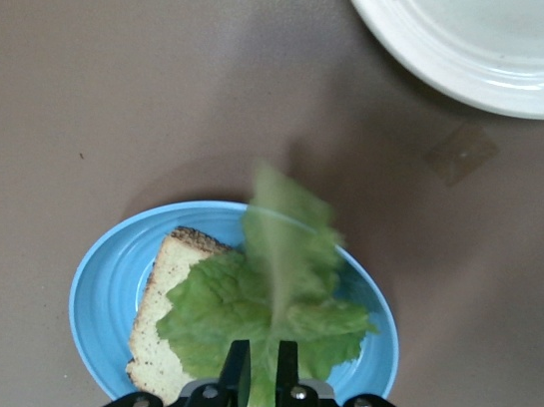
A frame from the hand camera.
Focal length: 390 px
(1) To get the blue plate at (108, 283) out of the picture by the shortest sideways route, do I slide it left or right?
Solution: left
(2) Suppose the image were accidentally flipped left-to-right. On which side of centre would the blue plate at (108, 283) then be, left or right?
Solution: right
